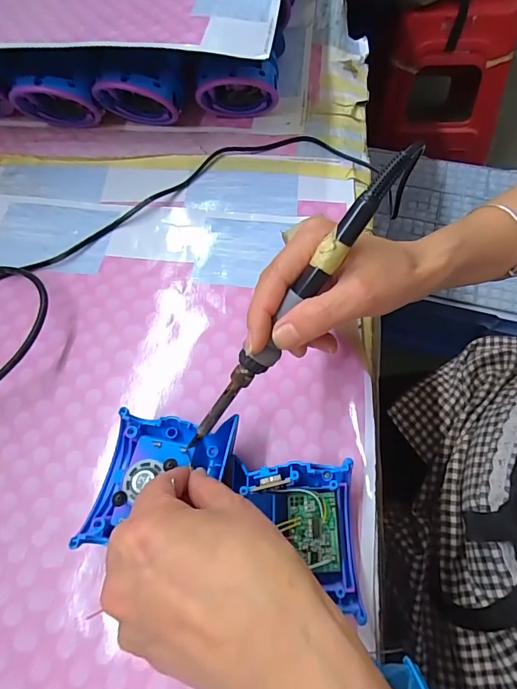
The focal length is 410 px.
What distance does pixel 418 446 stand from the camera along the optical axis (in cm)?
45.3

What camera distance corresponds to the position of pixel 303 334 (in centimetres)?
22.6

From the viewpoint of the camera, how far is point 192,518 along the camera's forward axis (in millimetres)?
198

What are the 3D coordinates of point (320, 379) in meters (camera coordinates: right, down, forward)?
(0.048, 0.025, 0.315)

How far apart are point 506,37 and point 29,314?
1.20 meters

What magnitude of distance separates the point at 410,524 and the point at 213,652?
0.32 meters

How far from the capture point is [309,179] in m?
0.39

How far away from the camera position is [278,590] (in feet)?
0.57

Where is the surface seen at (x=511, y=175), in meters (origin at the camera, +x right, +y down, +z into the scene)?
(0.613, -0.410, 0.905)

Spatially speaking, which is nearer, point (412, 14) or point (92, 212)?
point (92, 212)

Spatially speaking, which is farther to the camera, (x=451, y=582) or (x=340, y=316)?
(x=451, y=582)

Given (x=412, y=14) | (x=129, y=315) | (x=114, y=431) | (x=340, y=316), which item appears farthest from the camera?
(x=412, y=14)

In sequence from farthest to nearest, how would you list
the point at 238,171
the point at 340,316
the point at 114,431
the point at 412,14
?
the point at 412,14 → the point at 238,171 → the point at 114,431 → the point at 340,316

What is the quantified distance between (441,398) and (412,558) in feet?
0.54

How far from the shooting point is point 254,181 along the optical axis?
391 millimetres

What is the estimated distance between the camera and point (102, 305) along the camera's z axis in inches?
14.40

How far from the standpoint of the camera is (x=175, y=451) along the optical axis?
28.9 centimetres

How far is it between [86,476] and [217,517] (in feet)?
0.50

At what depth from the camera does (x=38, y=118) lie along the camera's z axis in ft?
1.45

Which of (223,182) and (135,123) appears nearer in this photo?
(223,182)

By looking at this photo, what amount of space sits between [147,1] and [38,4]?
10.1cm

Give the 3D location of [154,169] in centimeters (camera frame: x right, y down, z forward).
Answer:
(-10.2, -17.6, 41.1)

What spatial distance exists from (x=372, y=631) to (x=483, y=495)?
0.17 meters
